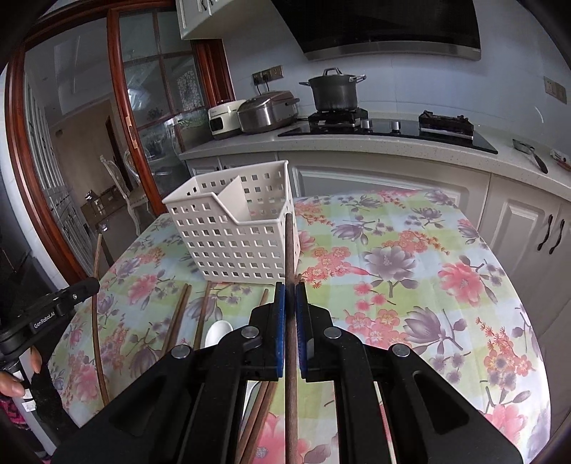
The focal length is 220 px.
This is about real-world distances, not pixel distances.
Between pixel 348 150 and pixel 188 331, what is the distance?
613 millimetres

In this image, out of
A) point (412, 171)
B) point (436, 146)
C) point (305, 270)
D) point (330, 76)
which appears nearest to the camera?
point (305, 270)

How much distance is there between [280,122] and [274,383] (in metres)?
1.152

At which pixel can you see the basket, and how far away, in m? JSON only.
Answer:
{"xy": [232, 232], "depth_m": 0.253}

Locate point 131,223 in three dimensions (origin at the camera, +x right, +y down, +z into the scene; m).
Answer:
(-2.384, -0.189, 2.776)

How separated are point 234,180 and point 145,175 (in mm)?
1250

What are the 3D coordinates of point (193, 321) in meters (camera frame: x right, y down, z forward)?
(-0.129, 0.118, 0.268)

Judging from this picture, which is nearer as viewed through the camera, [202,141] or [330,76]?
[330,76]

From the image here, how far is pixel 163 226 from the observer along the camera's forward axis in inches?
21.65

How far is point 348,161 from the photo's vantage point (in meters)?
0.657

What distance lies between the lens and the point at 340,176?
0.709m

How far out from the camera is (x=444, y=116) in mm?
575

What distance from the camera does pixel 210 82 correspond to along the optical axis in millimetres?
1317

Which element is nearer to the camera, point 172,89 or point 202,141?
point 172,89

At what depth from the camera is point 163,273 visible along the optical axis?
370 mm

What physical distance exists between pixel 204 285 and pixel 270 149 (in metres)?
0.620

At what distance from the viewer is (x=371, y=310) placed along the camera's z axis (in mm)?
238

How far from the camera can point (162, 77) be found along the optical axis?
1053 millimetres
